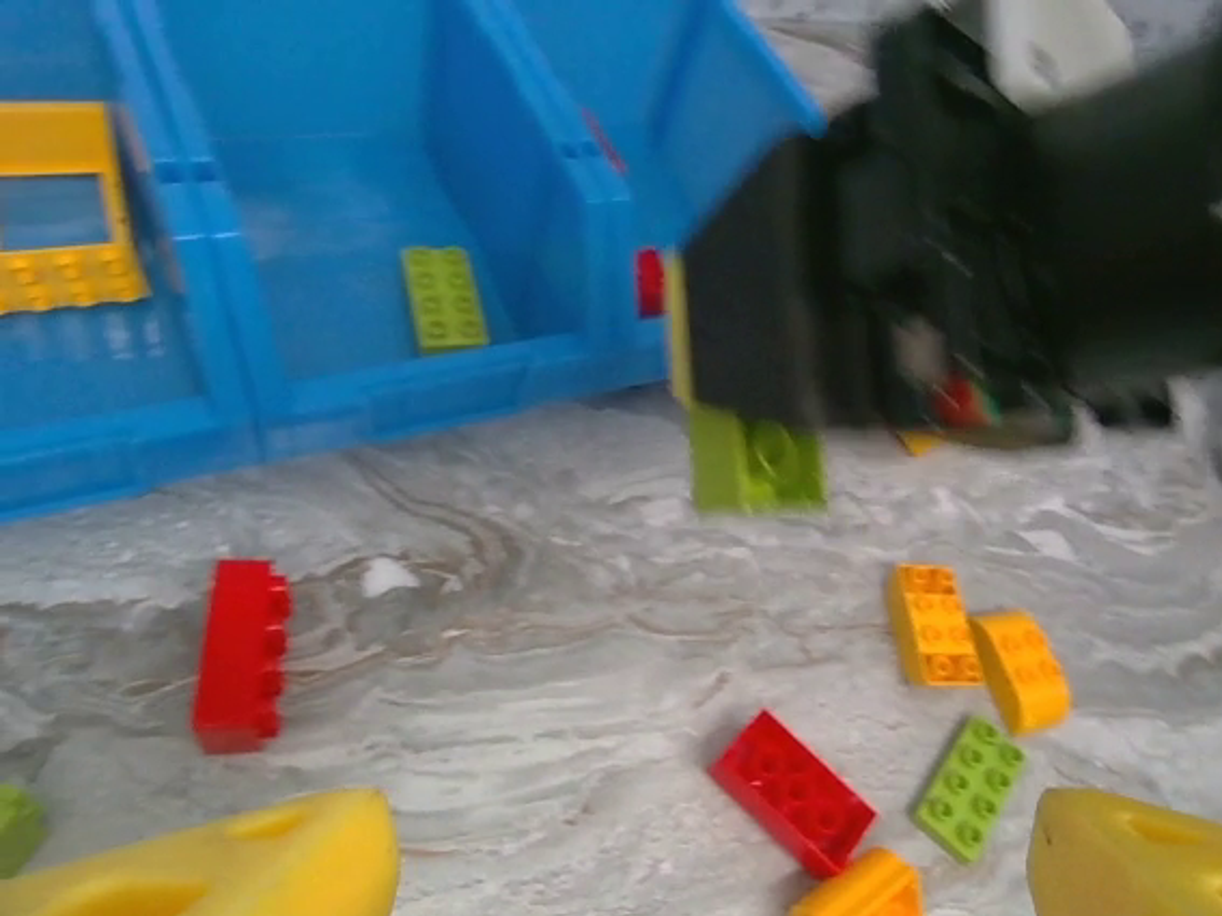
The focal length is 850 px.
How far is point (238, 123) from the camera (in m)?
0.446
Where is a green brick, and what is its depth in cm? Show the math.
Position in the image: (964, 798)
Opposite edges: (937, 769), (1002, 807)
Apparent size = √((1002 − 937)² + (807 − 769)²) = 75 px
True size ≈ 3.3 cm
Depth = focal length × true size ÷ apparent size = 850 × 3.3 ÷ 75 = 37.4 cm
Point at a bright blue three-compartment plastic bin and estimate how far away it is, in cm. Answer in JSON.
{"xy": [309, 139], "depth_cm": 46.7}
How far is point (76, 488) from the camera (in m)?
0.301
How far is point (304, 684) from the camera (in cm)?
32.3
